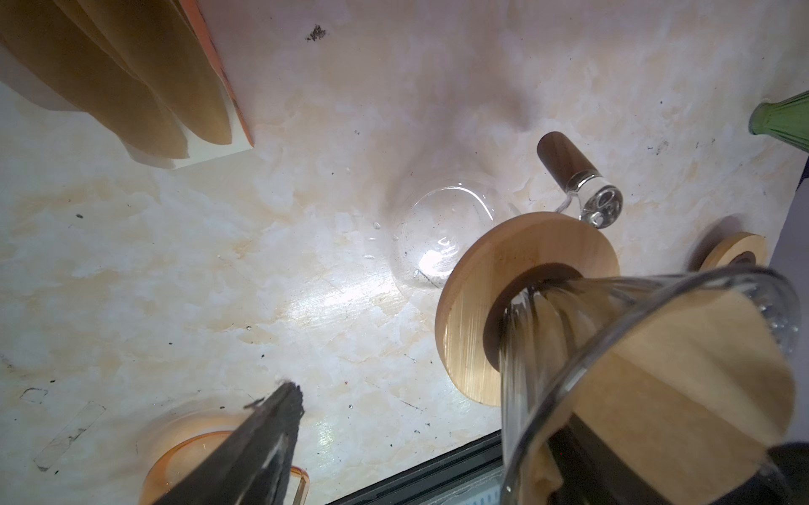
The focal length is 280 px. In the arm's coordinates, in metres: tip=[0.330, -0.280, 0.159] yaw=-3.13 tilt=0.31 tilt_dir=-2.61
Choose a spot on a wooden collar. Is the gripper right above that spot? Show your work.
Wooden collar: at (481, 306)
Spot straight below the gripper: (356, 250)
Offset right in the image ≈ 0.043 m
Offset up in the image ≈ 0.013 m, after correcting for the viewing angle (in raw pixels, the point is below the landing spot)
Image right, in the arm's axes = (cos(yaw), sin(yaw)) = (cos(-3.13), sin(-3.13)) = (-1.000, -0.012)
Image up, in the arm's axes = (-sin(yaw), cos(yaw)) = (0.012, -1.000)
Move = offset right · image right + offset up · image up = 0.043 · (-1.000, -0.012) + 0.013 · (0.012, -1.000) = (-0.043, -0.014) m
Target = tip + move = (0.330, -0.280) + (-0.043, -0.014) = (0.287, -0.294) m
Distance to move = √((-0.043)² + (-0.014)²) = 0.045 m
Lined up (within 0.02 m)? 0.045 ≥ 0.02, so no
